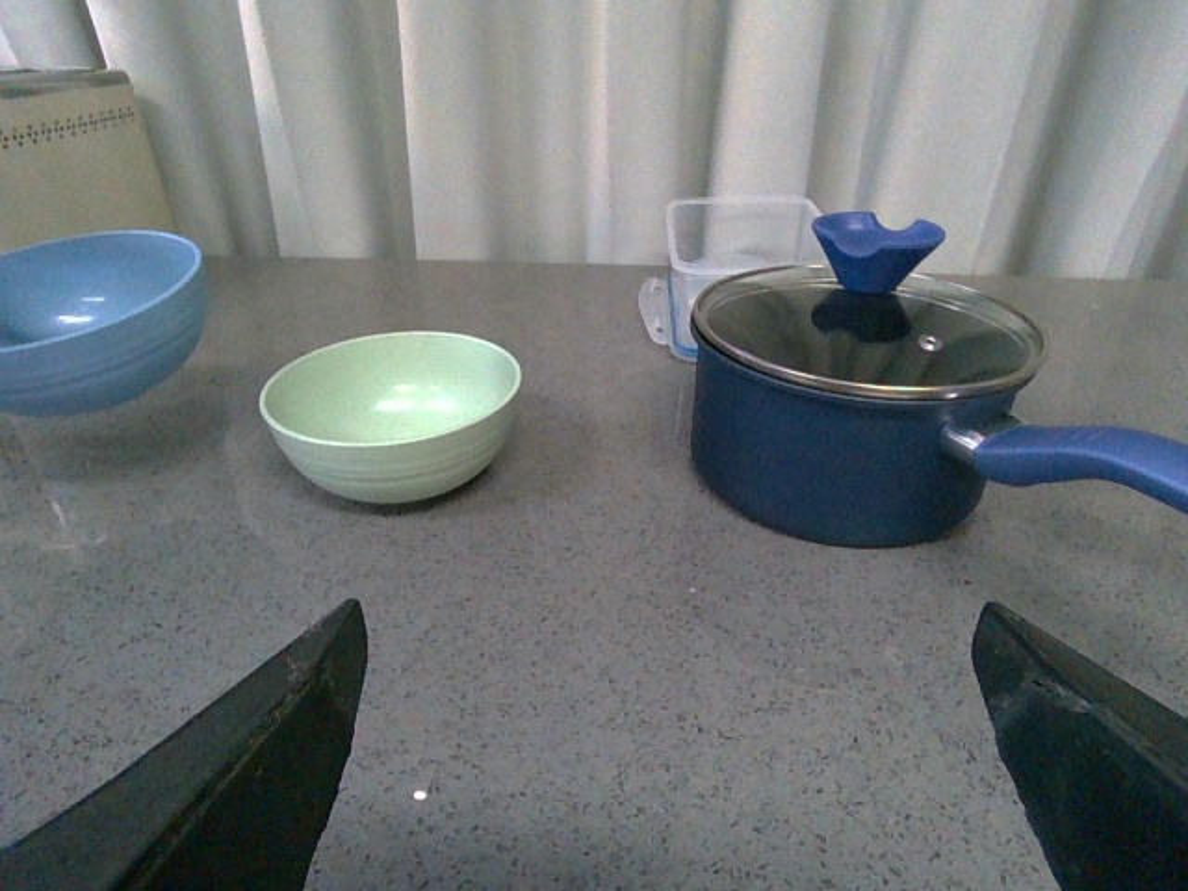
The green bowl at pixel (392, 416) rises 5.6 centimeters from the work surface.
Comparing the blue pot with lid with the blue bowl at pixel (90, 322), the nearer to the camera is the blue pot with lid.
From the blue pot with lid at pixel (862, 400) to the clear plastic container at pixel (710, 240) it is 45.8 centimeters.
